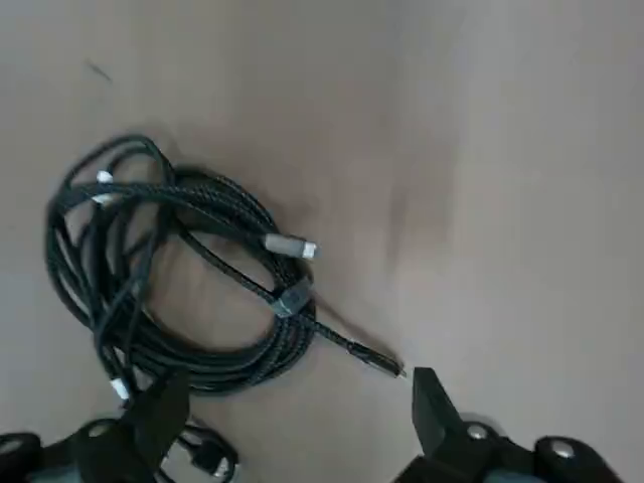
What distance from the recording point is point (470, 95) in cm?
19.7

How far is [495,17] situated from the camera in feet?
0.619

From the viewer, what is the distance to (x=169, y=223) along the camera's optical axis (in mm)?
227

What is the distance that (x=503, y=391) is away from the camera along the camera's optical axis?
0.222 metres

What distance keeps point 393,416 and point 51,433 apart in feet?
0.804

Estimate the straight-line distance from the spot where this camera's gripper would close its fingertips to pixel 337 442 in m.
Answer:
0.114

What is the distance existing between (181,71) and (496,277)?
0.682 ft

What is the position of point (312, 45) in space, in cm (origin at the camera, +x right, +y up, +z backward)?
(-0.6, 10.6, -20.4)

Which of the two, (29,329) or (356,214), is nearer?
(356,214)

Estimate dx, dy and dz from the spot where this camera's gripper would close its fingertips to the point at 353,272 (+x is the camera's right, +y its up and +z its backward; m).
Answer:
(0.025, 0.036, -0.067)

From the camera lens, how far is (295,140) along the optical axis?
215 millimetres

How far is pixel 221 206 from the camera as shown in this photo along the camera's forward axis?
0.210 m

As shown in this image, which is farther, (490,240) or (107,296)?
(107,296)

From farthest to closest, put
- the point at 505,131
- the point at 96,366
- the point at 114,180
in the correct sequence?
the point at 96,366
the point at 114,180
the point at 505,131

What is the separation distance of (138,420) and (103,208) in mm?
161

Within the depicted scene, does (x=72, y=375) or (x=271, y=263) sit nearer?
(x=271, y=263)

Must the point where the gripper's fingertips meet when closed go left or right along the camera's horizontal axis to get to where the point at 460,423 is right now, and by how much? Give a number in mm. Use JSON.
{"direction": "right", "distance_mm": 44}

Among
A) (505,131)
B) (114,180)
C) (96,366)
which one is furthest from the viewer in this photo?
(96,366)

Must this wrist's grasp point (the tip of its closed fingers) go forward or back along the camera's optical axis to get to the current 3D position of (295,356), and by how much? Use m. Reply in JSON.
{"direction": "forward", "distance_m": 0.079}

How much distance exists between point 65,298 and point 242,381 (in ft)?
0.404

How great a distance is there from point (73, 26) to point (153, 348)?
195mm

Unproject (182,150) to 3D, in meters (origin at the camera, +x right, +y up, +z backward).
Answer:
(-0.082, 0.056, -0.226)

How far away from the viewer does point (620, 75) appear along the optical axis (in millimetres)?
185

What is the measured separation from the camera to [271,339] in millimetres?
230

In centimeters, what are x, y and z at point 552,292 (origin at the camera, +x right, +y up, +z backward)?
(12.3, -2.4, -20.8)

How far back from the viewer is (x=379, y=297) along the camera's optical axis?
0.223m

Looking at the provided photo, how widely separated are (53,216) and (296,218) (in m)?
0.145
